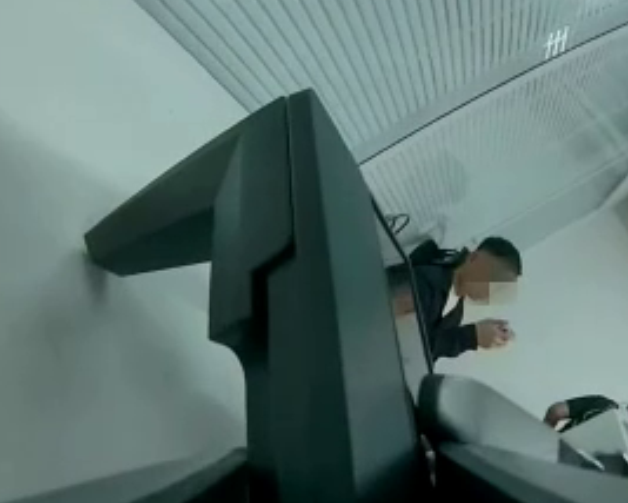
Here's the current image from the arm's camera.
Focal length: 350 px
Pixel <473, 99> lies at roughly 69.7cm from the camera.
As for pixel <74, 257> and pixel <523, 287>, the farther away is pixel <523, 287>.
Measured from the camera, the farther of pixel <22, 405> and pixel <530, 262> is pixel <530, 262>.
